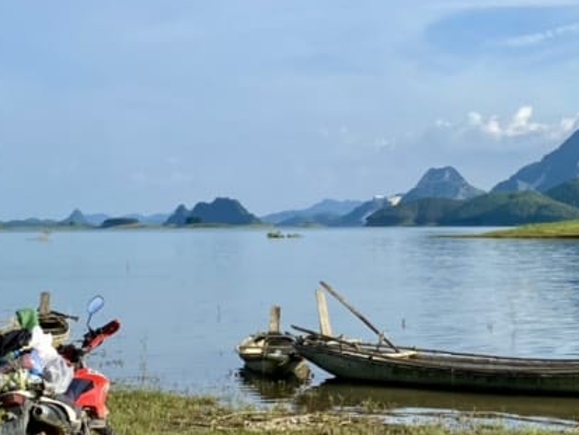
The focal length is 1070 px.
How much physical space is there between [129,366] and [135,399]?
36.7 ft

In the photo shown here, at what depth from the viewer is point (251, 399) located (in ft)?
86.4

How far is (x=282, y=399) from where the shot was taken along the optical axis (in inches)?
1075

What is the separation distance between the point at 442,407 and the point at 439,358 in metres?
3.09

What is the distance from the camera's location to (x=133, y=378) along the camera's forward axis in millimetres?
29853

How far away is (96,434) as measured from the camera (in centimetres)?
1232

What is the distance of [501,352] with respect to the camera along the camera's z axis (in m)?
36.4

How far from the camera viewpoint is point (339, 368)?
29.5m

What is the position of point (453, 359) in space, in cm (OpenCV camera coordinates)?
(429, 370, 2780)

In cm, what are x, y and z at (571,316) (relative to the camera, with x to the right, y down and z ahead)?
(1258, 441, 4732)

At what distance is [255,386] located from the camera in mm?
29475

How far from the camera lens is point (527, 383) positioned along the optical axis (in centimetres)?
2622

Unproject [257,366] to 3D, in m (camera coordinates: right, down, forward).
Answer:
(-0.90, 4.32, 31.20)

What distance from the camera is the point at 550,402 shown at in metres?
25.5
